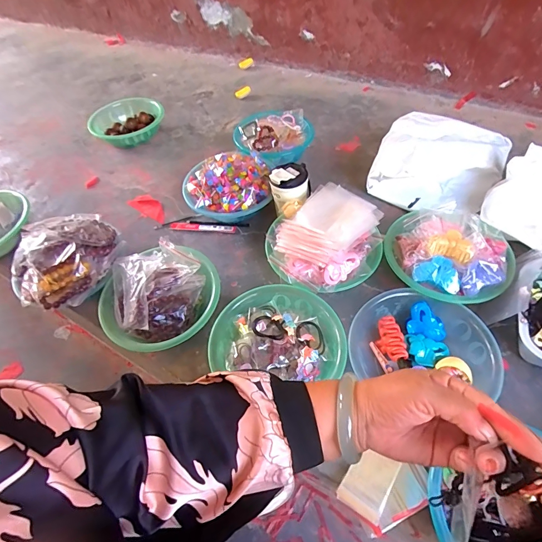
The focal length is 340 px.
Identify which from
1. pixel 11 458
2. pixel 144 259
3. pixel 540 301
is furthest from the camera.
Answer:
pixel 144 259

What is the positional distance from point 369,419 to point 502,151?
0.874m

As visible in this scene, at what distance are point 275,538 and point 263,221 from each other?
0.680 meters

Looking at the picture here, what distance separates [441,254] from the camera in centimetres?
65.5

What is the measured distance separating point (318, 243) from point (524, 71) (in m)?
0.935

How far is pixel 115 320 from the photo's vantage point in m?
0.689

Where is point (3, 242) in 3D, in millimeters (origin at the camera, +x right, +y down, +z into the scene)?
(-688, -72, 882)

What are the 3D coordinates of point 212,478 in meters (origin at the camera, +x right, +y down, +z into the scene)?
(-0.048, 0.170, 0.281)

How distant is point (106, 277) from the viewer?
0.741 m

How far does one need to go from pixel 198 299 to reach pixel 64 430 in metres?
0.496

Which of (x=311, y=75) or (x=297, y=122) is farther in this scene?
(x=311, y=75)

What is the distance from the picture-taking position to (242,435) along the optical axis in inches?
11.26

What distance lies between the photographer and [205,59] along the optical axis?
146.9cm

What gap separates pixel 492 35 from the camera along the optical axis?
38.81 inches

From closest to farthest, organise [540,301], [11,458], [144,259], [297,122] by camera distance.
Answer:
[11,458]
[540,301]
[144,259]
[297,122]

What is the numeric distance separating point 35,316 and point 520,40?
1.598m

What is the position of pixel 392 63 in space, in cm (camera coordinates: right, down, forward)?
(41.8, -71.5, 118.1)

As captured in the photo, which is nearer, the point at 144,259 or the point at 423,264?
the point at 423,264

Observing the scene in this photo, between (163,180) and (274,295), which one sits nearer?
(274,295)

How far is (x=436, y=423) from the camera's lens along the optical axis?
0.290 metres

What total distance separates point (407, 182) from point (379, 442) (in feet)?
2.442

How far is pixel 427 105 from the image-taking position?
1184mm

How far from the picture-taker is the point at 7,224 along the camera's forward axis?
2.994 ft
